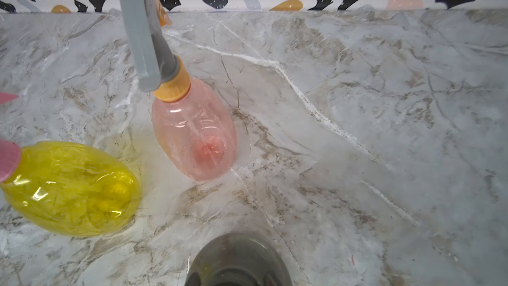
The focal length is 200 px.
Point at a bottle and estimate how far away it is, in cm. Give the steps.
Location: (195, 131)
Edges: (121, 9), (222, 174)
Size in pixels = √((222 − 121)² + (174 − 9)²) = 193 px
Actual size ≈ 17.1 cm
Depth = focal length × actual size ÷ size in pixels = 200 × 17.1 ÷ 193 = 17.7 cm
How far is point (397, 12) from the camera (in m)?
0.323
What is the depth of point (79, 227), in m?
0.199
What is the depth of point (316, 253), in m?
0.221
